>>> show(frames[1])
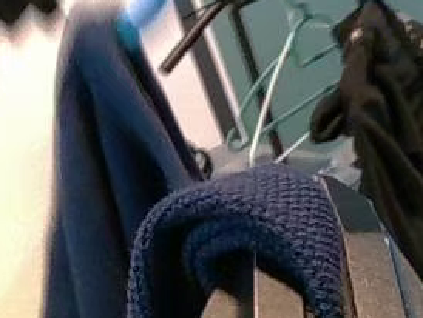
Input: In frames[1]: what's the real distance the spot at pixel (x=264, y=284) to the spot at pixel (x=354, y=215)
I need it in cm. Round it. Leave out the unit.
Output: 2
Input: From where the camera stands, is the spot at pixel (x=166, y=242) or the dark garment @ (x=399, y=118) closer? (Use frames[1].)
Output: spot at pixel (x=166, y=242)
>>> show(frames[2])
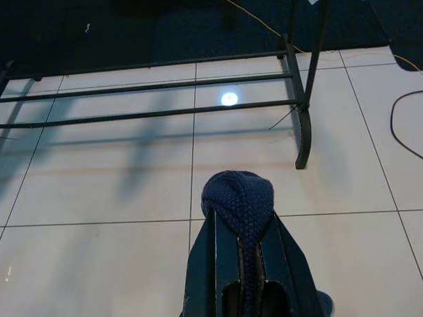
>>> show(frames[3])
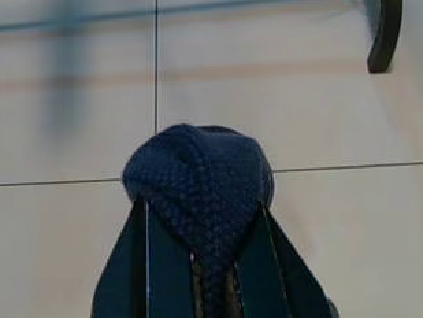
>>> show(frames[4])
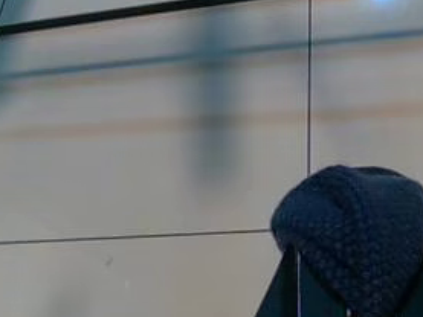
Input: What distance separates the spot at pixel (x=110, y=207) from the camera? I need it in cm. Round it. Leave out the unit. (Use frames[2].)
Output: 85
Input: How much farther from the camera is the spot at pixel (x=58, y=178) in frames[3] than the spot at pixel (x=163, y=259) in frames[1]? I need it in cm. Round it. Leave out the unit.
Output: 72
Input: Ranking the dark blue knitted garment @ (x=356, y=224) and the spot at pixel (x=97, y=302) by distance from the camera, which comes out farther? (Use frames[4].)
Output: spot at pixel (x=97, y=302)
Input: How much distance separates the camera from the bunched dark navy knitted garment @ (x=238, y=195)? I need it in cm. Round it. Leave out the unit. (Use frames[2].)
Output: 9
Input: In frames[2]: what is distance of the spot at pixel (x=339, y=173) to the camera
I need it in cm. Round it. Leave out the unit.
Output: 83
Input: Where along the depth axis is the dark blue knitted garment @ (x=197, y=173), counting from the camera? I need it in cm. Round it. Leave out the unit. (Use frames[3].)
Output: 9
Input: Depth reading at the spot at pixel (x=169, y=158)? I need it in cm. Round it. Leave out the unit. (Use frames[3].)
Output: 9
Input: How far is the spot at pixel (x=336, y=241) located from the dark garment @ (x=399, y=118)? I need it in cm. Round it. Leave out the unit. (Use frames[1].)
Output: 69
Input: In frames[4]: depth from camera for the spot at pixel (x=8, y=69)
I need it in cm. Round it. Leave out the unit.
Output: 107
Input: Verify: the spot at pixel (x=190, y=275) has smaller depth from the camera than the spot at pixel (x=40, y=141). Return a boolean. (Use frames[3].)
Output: True
